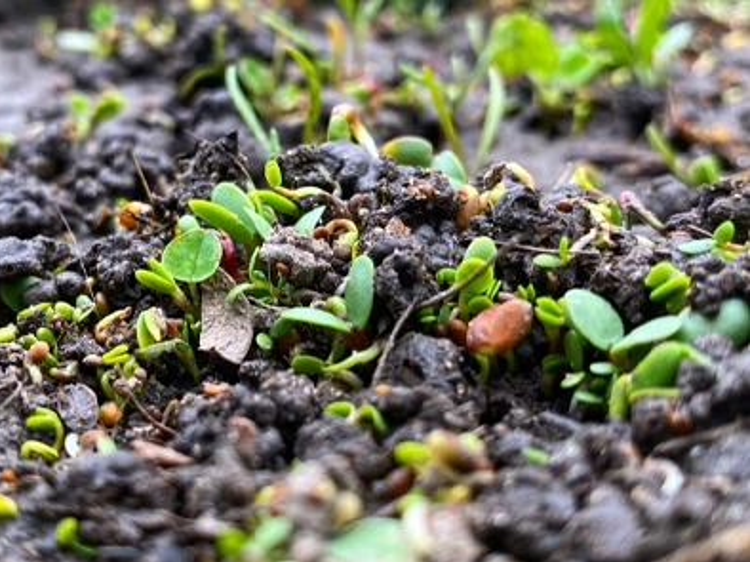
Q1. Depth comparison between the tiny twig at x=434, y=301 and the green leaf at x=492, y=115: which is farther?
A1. the green leaf

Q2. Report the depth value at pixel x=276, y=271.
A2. about 6.7 inches

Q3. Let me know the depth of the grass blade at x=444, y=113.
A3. about 8.5 inches

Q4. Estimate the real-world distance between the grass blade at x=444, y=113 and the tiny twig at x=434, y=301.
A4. about 2.5 inches

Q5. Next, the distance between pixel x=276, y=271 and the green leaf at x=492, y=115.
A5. about 2.8 inches

